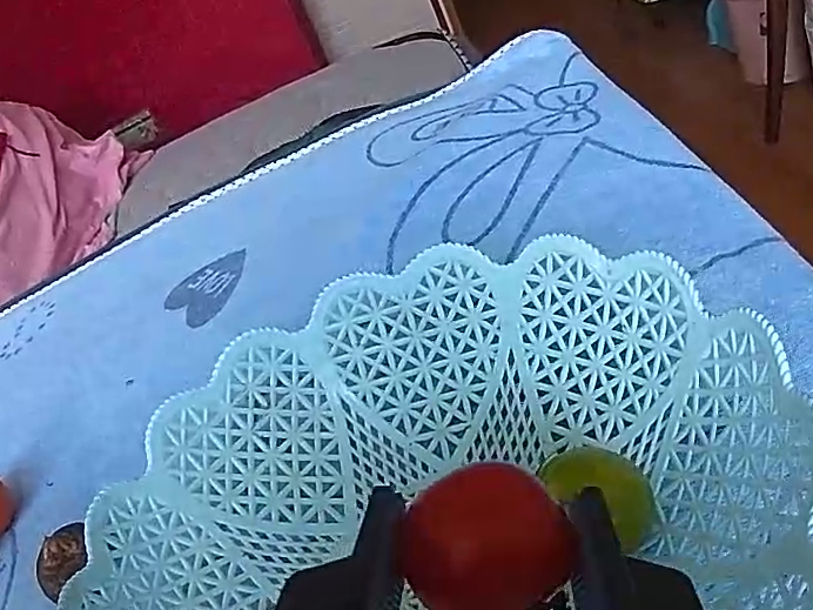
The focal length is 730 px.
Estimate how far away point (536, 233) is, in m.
0.349
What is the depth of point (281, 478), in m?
0.252
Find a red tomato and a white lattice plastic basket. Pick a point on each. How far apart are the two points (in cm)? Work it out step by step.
Red tomato: at (485, 543), depth ~ 11.0 cm
White lattice plastic basket: at (452, 362), depth ~ 26.3 cm
Difference in the image plane ~ 2.4 cm
Depth difference = 26.3 - 11.0 = 15.3 cm
Total distance = sqrt(difference in the image plane**2 + depth difference**2) = sqrt(2.4**2 + 15.3**2) = 15.5 cm
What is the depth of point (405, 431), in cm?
26.4
